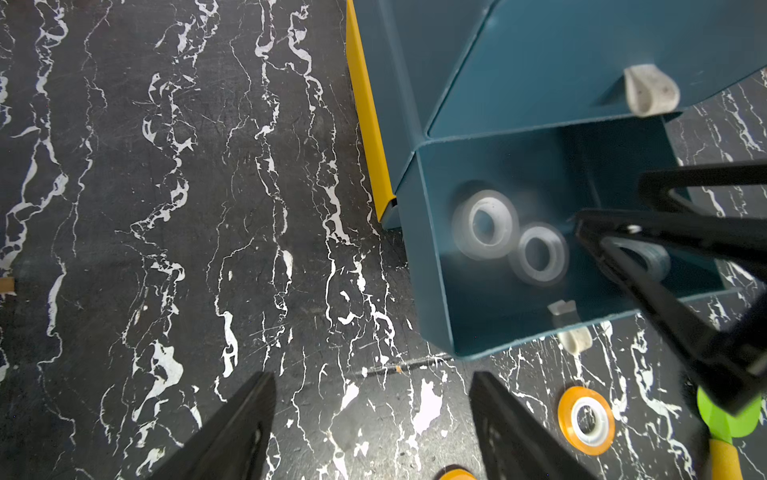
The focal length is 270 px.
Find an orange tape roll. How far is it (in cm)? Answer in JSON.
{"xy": [592, 442], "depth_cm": 25.8}
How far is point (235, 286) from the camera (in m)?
0.252
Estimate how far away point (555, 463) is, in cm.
6.1
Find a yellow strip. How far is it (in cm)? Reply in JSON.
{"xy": [368, 121], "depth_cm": 23.8}
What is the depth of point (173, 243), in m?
0.254
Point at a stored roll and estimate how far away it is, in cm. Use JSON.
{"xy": [483, 245], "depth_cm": 19.9}
